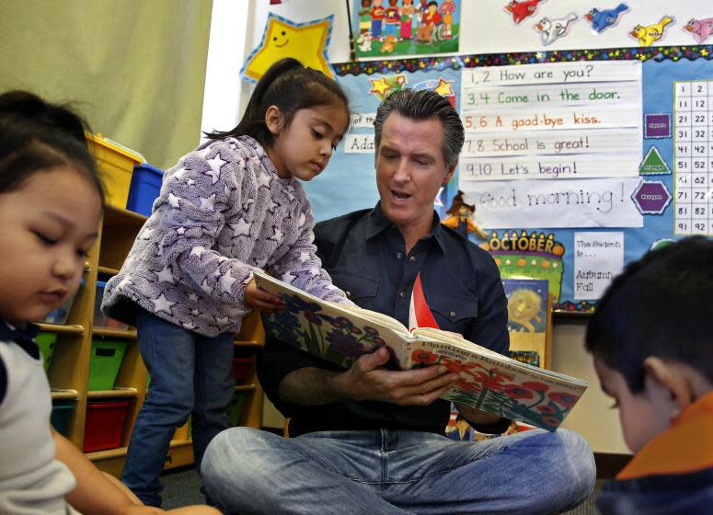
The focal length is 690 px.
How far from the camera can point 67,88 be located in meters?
2.11

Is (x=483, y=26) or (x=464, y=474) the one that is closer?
(x=464, y=474)

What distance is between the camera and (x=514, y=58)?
110 inches

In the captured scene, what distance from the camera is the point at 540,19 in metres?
2.78

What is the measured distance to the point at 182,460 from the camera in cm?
234

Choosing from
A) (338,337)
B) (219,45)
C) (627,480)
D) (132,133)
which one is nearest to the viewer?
(627,480)

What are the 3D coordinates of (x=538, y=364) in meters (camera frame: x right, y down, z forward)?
(0.64, 0.37, 2.42)

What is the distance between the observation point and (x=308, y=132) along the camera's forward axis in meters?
1.51

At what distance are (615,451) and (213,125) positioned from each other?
6.75 feet

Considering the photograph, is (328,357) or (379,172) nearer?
(328,357)

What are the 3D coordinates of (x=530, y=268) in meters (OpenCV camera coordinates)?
(0.66, 0.04, 2.64)

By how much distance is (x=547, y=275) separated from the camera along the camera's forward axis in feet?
8.62

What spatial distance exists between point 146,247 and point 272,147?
1.16ft

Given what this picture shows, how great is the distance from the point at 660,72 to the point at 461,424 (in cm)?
153

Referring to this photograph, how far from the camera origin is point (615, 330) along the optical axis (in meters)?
0.65

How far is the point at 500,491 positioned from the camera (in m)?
1.14

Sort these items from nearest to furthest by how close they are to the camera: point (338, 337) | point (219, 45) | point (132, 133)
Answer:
1. point (338, 337)
2. point (132, 133)
3. point (219, 45)

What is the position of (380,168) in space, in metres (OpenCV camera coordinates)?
(0.05, -0.20, 1.52)

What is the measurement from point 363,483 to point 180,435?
1.33m

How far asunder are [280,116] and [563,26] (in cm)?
168

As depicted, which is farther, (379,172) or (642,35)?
(642,35)

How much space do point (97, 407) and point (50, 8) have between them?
3.83ft

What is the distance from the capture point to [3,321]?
24.9 inches
